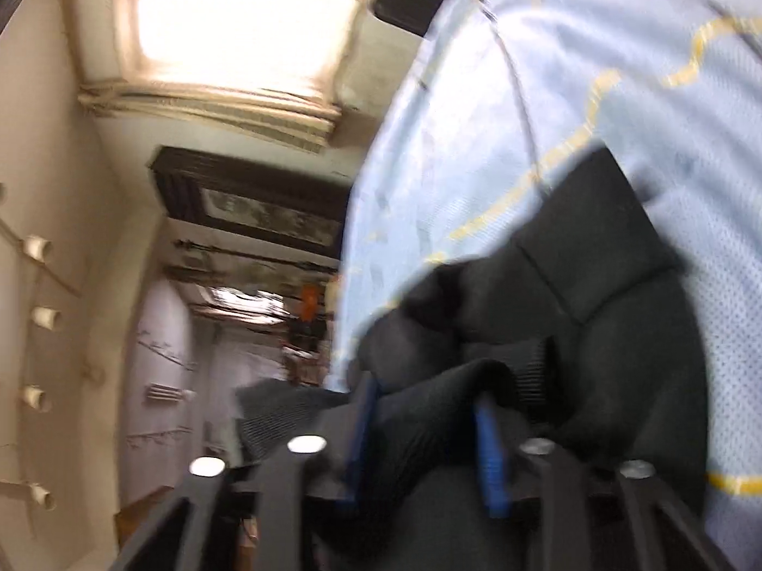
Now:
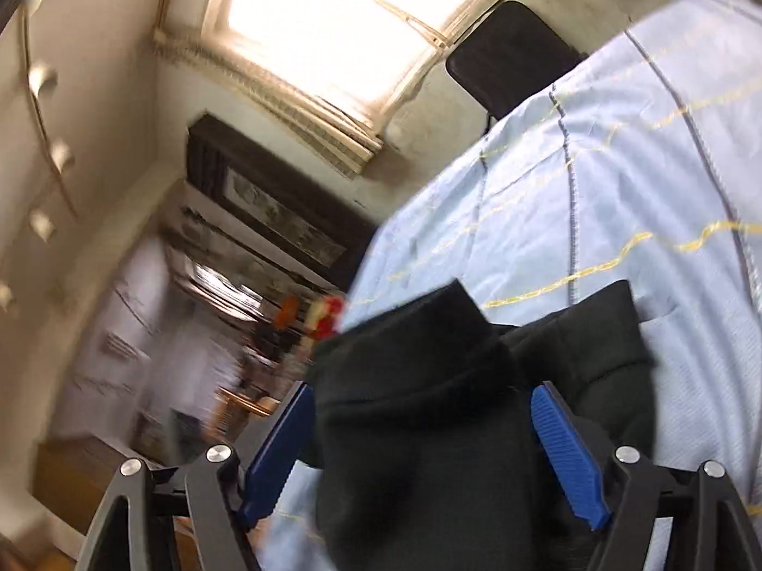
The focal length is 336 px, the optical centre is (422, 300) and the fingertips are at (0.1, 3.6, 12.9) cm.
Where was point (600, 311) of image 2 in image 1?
[577, 206]
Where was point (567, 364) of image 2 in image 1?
[548, 297]
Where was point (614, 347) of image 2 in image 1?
[610, 257]
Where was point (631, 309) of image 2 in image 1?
[625, 188]
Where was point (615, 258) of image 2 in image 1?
[582, 125]
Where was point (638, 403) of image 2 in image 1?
[669, 346]
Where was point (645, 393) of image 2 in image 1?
[678, 322]
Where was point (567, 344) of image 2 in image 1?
[541, 268]
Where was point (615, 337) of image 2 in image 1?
[610, 241]
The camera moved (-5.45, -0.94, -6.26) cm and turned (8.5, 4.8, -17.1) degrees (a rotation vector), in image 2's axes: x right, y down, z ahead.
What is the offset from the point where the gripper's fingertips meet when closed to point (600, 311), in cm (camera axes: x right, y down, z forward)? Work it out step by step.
Match in image 1: (577, 206)
Lens distortion: too large to triangulate
Depth: about 17.8 cm
Right of the camera: about 10.4 cm
Down from the camera: about 0.6 cm
Offset = (right, down, depth) - fingertips = (10.4, 0.6, 17.8) - (0.1, 3.6, 12.9) = (10.3, -3.0, 4.9) cm
Would the fingertips close on that exact spot? no
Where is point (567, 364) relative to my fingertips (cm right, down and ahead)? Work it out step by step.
Match in image 1: (548, 297)
Lens distortion: too large to triangulate
Depth: about 18.4 cm
Right of the camera: about 8.6 cm
Down from the camera: about 3.8 cm
Offset = (right, down, depth) - fingertips = (8.6, 3.8, 18.4) - (0.1, 3.6, 12.9) = (8.5, 0.2, 5.5) cm
Would the fingertips close on that exact spot? no
